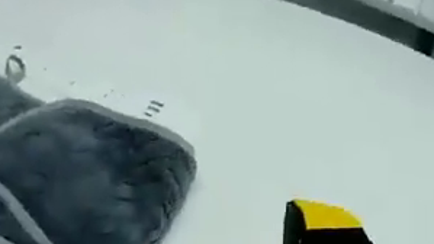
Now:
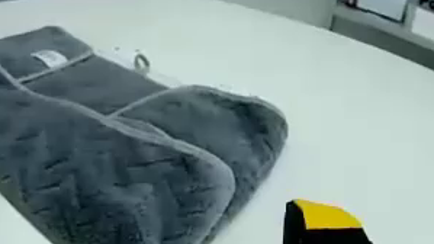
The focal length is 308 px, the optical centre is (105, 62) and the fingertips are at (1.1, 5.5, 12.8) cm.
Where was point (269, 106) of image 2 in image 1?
[167, 135]
